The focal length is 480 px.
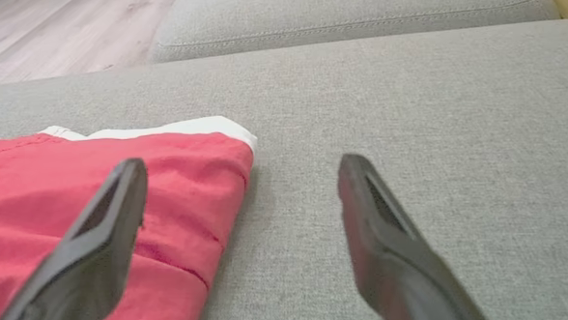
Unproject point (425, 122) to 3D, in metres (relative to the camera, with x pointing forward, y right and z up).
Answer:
(0.313, 0.089, 0.024)

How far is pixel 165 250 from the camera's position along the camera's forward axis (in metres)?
0.209

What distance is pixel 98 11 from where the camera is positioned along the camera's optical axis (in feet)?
6.767

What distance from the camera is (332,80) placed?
37.7 cm

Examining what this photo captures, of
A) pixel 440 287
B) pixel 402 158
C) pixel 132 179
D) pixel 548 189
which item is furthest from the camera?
pixel 402 158

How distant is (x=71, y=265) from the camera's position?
7.4 centimetres

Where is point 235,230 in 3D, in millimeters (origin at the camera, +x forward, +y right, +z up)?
(254, -26, -37)

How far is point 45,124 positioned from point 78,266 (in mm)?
346

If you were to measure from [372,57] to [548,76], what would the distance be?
0.130 metres

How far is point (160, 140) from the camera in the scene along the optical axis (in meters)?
0.261

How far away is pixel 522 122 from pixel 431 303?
264 millimetres

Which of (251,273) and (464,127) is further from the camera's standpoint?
(464,127)

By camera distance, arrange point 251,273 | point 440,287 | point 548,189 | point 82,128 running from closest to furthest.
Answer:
point 440,287 → point 251,273 → point 548,189 → point 82,128

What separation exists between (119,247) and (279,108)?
270 mm

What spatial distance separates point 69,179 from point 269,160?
12.1 cm

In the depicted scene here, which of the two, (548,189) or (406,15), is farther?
(406,15)

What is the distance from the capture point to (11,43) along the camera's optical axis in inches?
73.45

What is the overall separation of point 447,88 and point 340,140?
0.321 feet

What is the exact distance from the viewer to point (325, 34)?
623mm

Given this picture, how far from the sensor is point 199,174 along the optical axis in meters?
0.241

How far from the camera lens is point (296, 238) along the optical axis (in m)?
0.245

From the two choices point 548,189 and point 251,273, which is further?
point 548,189

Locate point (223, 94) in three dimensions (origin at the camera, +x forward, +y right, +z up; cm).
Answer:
(37.8, -4.9, 5.3)
